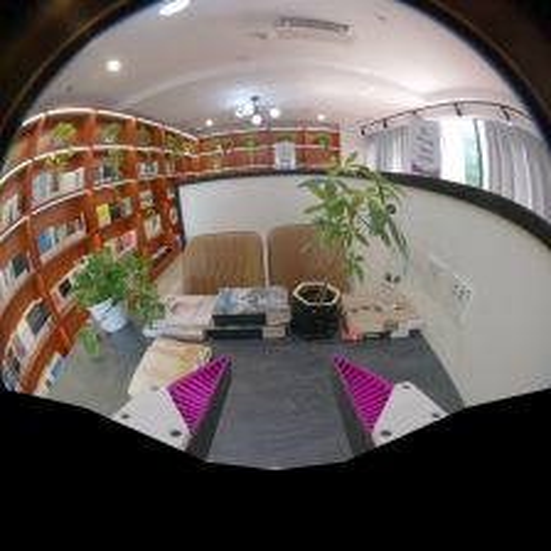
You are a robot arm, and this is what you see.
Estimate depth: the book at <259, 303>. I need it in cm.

59.1

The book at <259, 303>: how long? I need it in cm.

19.8

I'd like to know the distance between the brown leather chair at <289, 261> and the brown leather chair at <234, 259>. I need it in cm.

28.5

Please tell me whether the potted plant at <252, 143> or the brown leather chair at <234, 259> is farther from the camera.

potted plant

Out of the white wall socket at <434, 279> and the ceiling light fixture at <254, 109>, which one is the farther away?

ceiling light fixture

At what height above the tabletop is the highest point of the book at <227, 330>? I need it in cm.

4.0

